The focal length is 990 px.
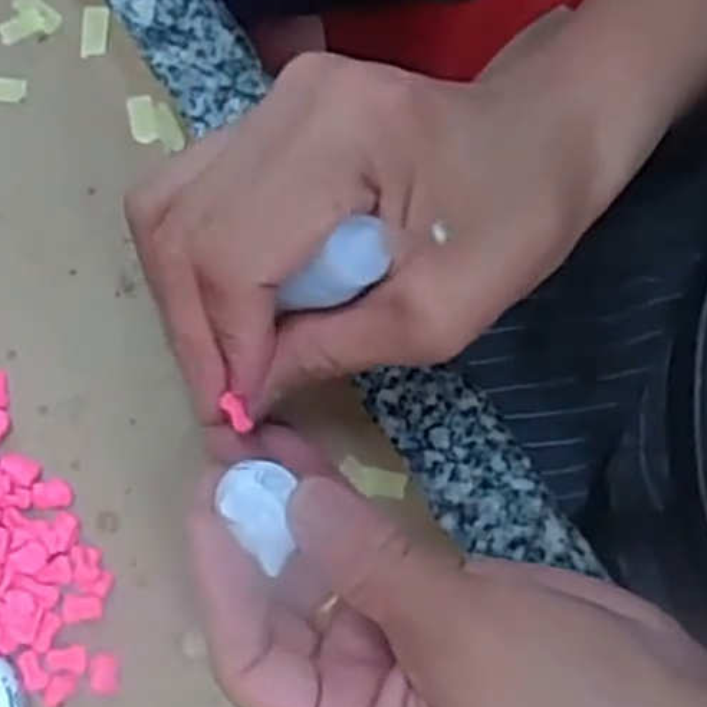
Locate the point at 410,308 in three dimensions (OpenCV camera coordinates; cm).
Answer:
(1.2, -1.0, 24.1)

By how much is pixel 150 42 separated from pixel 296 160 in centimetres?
13.9

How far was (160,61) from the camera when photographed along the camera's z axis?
0.332 m

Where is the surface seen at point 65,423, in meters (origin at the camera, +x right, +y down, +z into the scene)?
(-0.086, 0.020, 0.285)

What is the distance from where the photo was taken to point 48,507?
275 mm

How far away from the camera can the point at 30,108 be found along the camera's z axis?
1.009 ft

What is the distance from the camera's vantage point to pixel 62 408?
28.6 centimetres

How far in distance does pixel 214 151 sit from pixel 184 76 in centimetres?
9.5

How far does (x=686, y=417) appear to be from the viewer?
387mm

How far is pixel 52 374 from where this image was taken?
0.945 feet

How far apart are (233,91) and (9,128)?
0.074 meters

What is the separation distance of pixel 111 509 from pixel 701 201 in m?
0.277

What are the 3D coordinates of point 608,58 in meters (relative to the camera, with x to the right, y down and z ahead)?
(0.065, -0.077, 0.293)

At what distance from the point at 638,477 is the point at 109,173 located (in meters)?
0.226

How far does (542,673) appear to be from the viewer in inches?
8.47

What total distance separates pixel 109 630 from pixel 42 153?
0.148 m

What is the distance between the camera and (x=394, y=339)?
0.804 feet

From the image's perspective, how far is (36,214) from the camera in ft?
0.981
